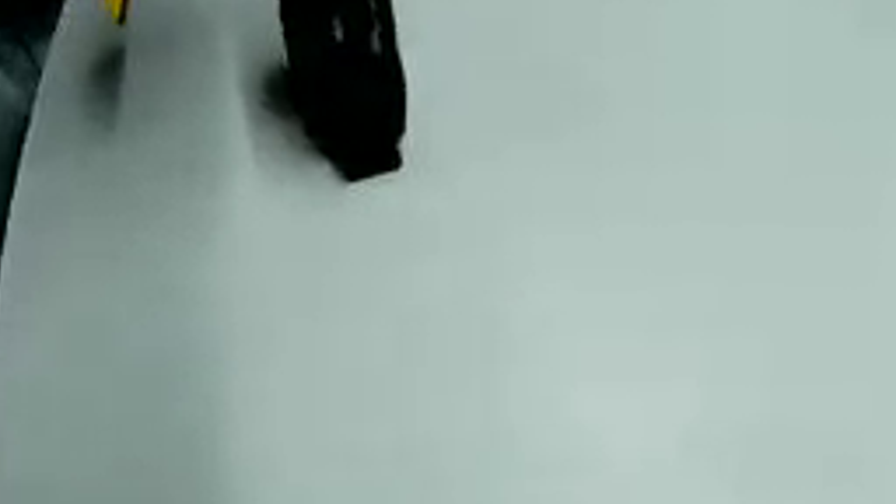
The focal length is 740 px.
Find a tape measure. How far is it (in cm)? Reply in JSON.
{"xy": [337, 40], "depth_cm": 29.2}
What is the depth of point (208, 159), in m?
0.296
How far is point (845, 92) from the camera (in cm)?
32.6
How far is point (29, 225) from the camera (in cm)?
26.8
